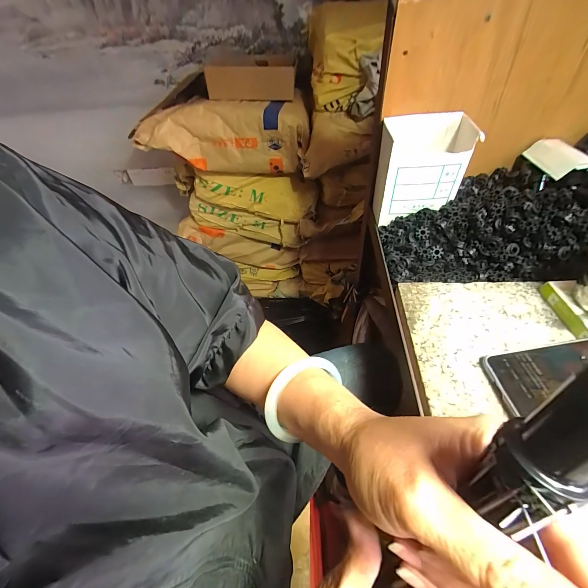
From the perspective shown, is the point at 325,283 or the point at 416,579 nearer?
the point at 416,579

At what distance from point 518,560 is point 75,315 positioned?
0.662 ft

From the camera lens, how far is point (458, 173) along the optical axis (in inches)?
16.48

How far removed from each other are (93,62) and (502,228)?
1.671 metres

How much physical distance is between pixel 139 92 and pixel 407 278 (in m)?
1.516

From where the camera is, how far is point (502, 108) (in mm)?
429

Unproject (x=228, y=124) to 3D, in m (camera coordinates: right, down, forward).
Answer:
(-0.201, -0.520, 0.863)

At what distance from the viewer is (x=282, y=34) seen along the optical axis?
1123mm

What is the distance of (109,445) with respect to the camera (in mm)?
152

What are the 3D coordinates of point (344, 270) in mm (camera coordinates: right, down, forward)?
(230, -106, 1283)

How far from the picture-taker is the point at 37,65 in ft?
4.068

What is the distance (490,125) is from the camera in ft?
1.472

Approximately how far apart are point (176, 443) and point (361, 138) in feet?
3.074

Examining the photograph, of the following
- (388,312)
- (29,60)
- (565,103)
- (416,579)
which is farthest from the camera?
(29,60)

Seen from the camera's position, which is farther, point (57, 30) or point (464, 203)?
point (57, 30)

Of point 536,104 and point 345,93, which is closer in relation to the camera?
point 536,104

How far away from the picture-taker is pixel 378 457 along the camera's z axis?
0.415 feet

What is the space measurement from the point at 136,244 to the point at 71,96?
5.605 ft

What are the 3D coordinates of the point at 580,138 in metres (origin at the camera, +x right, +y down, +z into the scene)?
(0.449, -0.243, 0.441)

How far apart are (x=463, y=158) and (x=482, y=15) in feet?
0.508

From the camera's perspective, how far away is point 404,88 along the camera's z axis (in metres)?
0.401

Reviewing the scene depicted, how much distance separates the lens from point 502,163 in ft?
1.610

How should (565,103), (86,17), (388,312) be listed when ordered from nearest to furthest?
(565,103) < (388,312) < (86,17)
